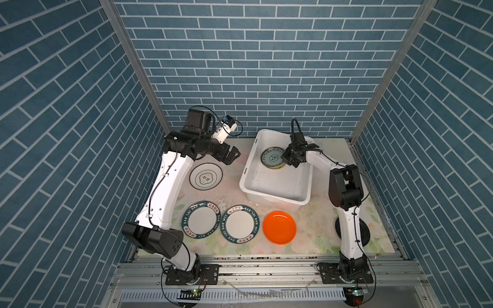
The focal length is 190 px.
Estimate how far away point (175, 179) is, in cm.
44.7
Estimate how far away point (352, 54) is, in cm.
87.0
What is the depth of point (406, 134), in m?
0.834
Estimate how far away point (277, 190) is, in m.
0.999
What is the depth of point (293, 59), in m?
0.883
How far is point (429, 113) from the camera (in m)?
0.725
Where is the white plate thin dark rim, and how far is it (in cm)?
(206, 176), 104.8 cm
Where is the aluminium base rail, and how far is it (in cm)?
(242, 279), 74.2 cm
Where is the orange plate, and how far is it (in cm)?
(279, 227), 87.0 cm
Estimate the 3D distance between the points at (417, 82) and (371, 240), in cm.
69.9
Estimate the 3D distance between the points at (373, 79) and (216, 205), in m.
1.014
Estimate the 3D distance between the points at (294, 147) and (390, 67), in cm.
60.8
